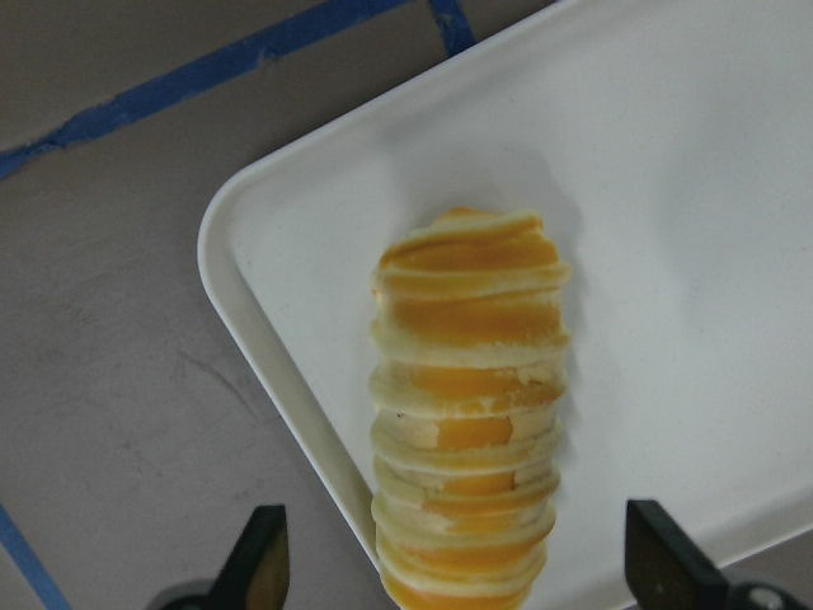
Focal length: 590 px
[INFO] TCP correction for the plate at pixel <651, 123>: Right: 71 mm, up: 114 mm.
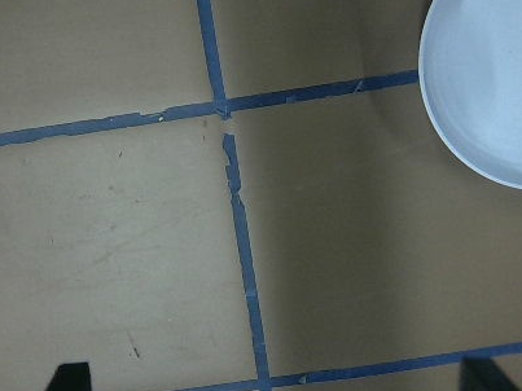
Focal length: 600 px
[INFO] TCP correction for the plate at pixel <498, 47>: Right: 190 mm, up: 108 mm.
